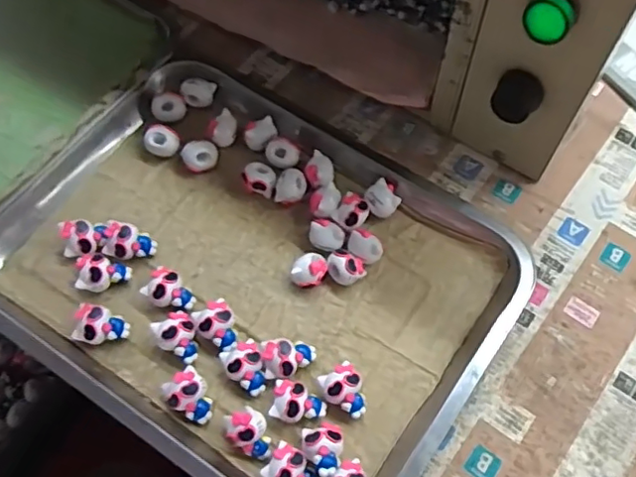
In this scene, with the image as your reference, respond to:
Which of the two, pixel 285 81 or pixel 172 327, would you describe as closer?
pixel 172 327

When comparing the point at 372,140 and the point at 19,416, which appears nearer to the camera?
the point at 372,140

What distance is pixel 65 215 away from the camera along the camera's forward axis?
442 millimetres

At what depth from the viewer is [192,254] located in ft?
1.410

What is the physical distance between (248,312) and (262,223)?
7.0 centimetres

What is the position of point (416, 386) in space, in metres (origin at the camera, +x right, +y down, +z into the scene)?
(0.066, 0.099, 0.376)

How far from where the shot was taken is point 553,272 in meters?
0.418

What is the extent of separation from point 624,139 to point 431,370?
260mm

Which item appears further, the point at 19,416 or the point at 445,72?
the point at 19,416

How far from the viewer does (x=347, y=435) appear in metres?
0.361

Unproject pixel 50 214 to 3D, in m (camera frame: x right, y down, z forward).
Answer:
(-0.193, -0.015, 0.441)

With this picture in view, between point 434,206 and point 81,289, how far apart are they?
0.259 metres

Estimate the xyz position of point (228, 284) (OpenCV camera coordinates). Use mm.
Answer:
(-62, 34, 416)

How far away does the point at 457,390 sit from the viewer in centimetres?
35.5

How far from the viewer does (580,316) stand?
401mm

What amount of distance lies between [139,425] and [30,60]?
0.344m

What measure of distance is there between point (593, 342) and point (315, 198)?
0.223 meters

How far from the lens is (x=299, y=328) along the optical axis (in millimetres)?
400

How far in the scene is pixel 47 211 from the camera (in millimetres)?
440

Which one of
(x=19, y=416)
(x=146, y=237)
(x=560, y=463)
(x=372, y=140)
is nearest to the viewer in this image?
(x=560, y=463)

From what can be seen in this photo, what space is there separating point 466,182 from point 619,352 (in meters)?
0.169

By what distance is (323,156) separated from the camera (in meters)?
0.448

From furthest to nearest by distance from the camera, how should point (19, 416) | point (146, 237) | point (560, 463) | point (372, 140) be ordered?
point (19, 416), point (372, 140), point (146, 237), point (560, 463)
